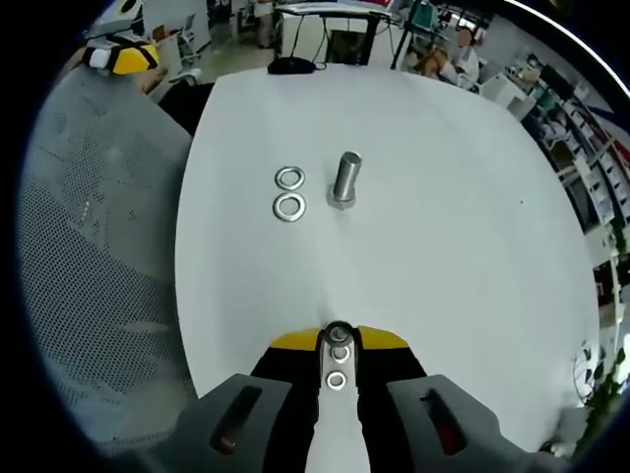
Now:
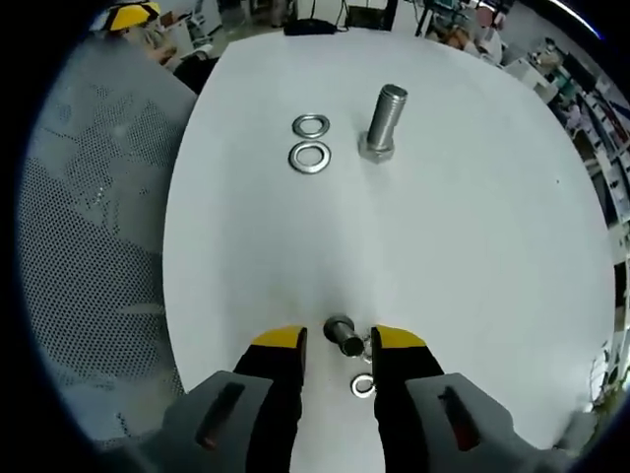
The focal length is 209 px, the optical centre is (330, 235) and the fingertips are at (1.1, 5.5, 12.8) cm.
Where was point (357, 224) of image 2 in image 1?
[327, 260]
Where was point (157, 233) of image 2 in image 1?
[157, 260]
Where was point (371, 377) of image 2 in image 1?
[342, 374]
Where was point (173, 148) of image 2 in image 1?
[172, 188]
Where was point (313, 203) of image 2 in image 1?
[293, 245]
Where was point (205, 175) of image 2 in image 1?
[206, 221]
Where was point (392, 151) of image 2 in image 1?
[353, 200]
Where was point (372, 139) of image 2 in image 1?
[337, 192]
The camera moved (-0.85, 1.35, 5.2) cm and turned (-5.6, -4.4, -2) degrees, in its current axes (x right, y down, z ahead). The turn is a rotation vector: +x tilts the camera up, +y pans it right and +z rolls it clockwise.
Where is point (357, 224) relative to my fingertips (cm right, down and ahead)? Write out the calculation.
Match in image 1: (327, 260)
Lens distortion: small
Without the rotation = (327, 260) rotated by (5.6, 4.4, 2) degrees = (343, 240)
Parallax in y = 240 - 224 = 16 px
Pixels from centre = 240 - 235 = 5 px
Depth = (focal length * move down - pixels from centre * move ahead) / parallax = (209 * 1.35 - 5 * 5.2) / 16 = (282.15 - 26) / 16 = 256.15 / 16 = 16.0 cm
Right of the camera = (x - centre x) * depth / focal length = (357 - 330) * 16.0 / 209 = 2.1 cm
Down from the camera = (y - centre y) * depth / focal length = (224 - 235) * 16.0 / 209 = -0.8 cm
Offset = (right, down, depth) - fingertips = (2.1, -0.8, 16.0) - (1.1, 5.5, 12.8) = (1.0, -6.3, 3.2) cm
Between the fingers? no
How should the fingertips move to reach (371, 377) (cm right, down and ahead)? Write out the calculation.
Match in image 1: (342, 374)
Lens distortion: too large to triangulate
Depth: about 11.6 cm
Right of the camera: about 2.7 cm
Down from the camera: about 9.7 cm
Offset = (right, down, depth) - fingertips = (2.7, 9.7, 11.6) - (1.1, 5.5, 12.8) = (1.6, 4.2, -1.2) cm
Between the fingers? no
